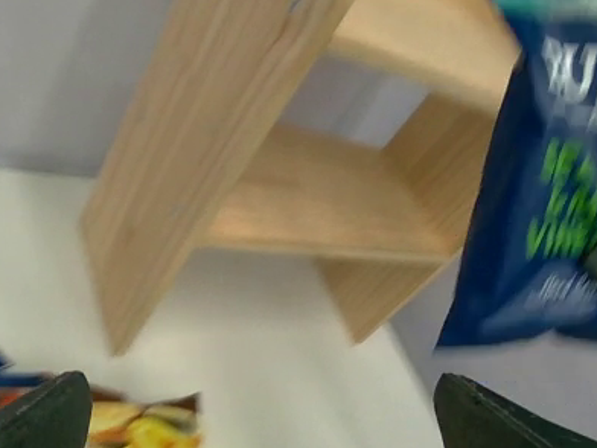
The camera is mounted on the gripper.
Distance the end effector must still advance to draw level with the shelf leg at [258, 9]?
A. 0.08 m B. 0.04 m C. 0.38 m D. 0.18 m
C
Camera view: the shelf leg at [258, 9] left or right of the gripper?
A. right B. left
B
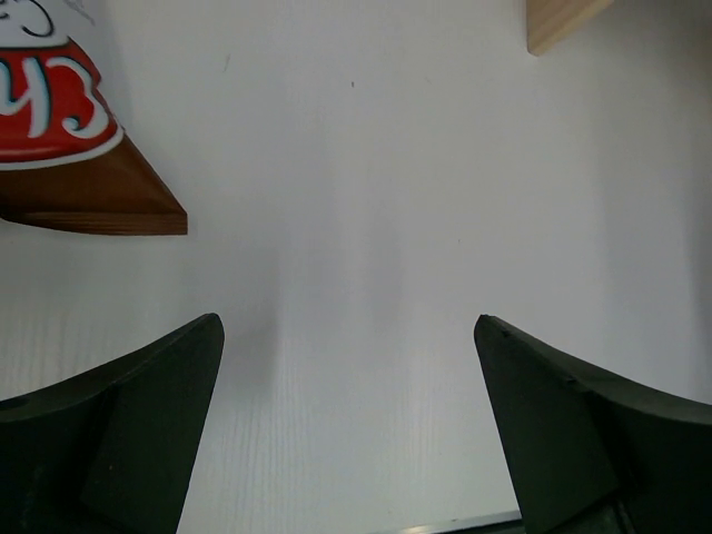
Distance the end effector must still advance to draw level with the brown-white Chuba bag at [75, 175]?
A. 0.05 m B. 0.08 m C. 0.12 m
B
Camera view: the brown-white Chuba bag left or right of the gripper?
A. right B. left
B
